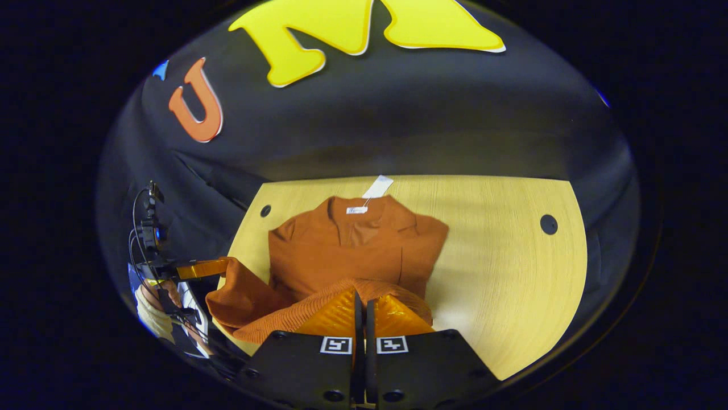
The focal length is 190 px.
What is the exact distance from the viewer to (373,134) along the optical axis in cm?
31.5

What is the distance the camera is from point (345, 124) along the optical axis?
11.72 inches

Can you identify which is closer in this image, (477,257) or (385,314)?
(385,314)

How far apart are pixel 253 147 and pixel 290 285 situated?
408 mm

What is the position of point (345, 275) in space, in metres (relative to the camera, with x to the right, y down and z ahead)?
(-0.040, 0.153, 0.349)

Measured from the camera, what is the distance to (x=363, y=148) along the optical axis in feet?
1.212

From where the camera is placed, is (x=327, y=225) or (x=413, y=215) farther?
(x=327, y=225)

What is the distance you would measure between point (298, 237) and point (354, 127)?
1.118ft

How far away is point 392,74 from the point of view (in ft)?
0.590

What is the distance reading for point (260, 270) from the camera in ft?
1.500

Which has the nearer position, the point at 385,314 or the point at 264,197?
the point at 385,314

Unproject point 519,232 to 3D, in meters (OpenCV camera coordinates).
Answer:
(0.337, 0.057, 0.292)

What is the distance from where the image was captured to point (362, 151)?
383 mm

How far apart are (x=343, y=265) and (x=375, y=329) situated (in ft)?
0.978

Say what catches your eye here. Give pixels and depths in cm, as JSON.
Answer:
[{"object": "garment", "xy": [352, 250], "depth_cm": 38.8}, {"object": "table", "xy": [500, 268], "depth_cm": 27.0}, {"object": "white tag", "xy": [378, 186], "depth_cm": 49.1}]

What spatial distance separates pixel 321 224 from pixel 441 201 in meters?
0.307

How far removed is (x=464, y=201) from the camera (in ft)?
1.263

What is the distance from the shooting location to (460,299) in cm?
27.0
